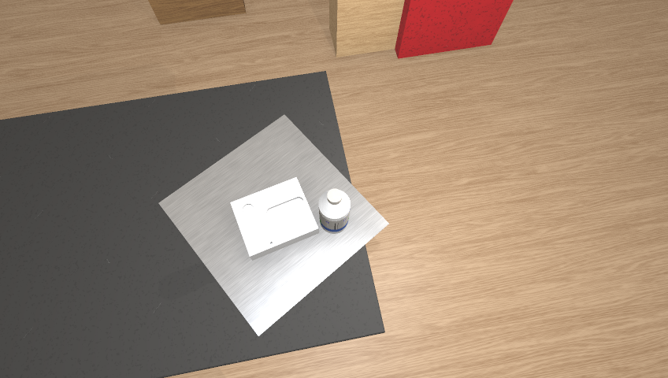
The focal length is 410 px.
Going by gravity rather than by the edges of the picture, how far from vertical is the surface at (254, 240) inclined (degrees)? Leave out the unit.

90

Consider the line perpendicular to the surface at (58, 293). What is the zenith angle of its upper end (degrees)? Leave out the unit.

0

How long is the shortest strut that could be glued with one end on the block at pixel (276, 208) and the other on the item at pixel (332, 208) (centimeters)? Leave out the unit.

1.0

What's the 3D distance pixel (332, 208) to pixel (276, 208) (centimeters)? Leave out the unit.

16.6

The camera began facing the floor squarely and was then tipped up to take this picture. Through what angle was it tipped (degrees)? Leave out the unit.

23

